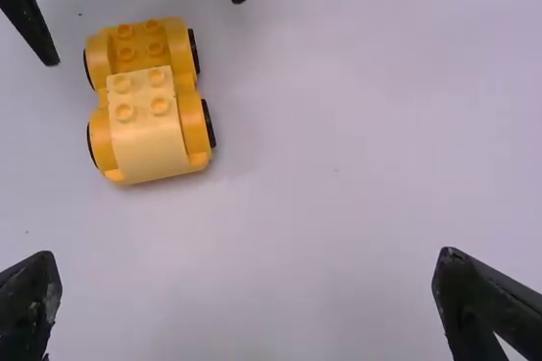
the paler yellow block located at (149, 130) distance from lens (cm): 17.5
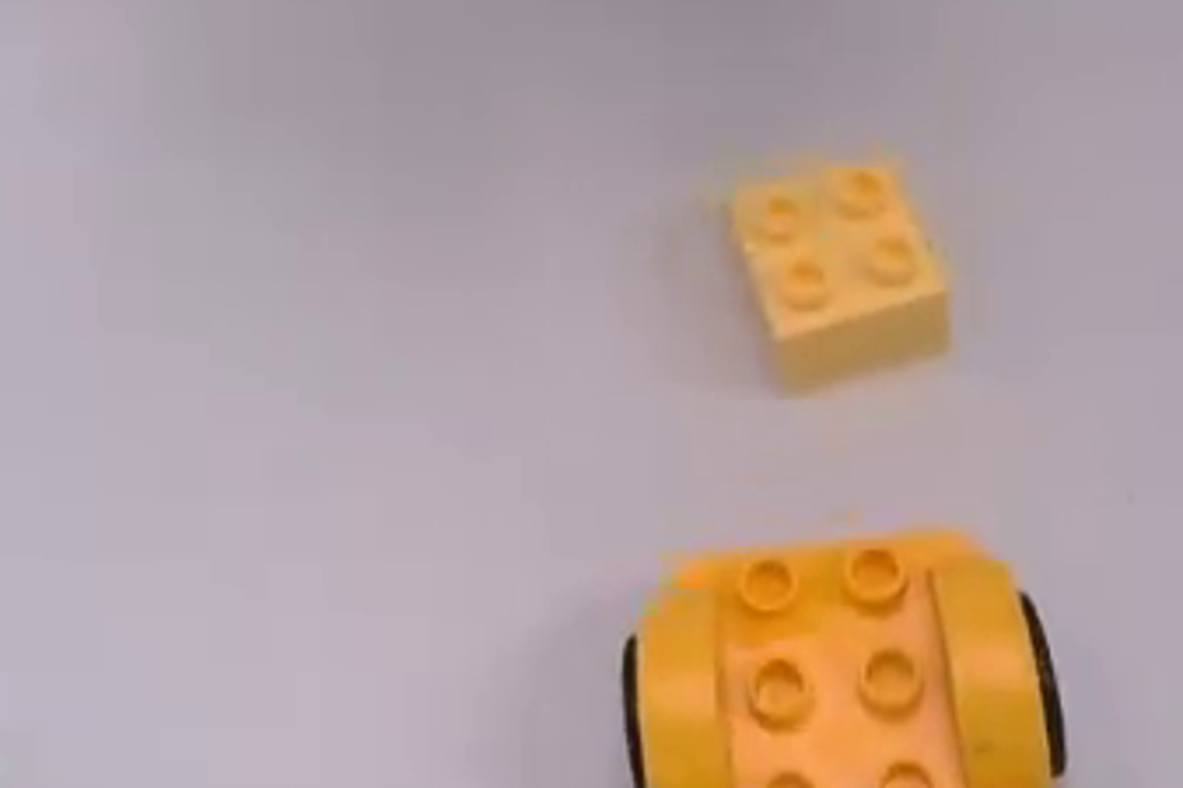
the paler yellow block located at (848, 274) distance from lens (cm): 24.6
